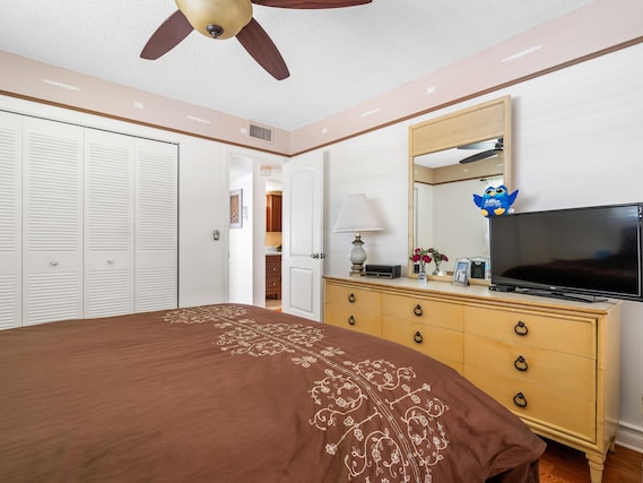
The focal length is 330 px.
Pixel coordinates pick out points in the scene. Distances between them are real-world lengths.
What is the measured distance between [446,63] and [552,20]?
71 centimetres

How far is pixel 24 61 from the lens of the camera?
2.61 metres

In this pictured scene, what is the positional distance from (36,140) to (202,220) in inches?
57.6

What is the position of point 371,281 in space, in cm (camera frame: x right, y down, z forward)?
(41, 32, 269)

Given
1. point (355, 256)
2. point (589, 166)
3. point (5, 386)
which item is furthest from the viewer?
point (355, 256)

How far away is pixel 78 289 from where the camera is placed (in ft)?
9.28

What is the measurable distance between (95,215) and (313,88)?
7.40 feet

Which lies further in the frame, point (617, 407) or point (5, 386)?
point (617, 407)

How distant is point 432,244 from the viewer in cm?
271

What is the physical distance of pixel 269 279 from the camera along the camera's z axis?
6342 mm

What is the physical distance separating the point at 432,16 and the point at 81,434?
2582 millimetres

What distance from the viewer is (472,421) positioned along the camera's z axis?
0.93 metres

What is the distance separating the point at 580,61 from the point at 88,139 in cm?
374

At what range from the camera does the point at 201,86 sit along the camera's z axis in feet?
9.93

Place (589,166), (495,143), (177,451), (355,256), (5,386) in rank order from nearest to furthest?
(177,451), (5,386), (589,166), (495,143), (355,256)

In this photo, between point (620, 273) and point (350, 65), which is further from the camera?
point (350, 65)

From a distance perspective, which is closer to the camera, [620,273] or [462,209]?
[620,273]

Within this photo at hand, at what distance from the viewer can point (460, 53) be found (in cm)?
249

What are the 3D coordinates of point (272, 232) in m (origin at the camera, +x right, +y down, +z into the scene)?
(-1.00, -0.19, 6.83)

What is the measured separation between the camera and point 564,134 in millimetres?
2073

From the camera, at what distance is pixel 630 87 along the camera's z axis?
1.86 m

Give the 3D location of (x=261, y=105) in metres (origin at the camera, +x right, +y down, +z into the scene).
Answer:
(-0.62, -1.41, 3.43)

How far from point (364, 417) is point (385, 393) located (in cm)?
11
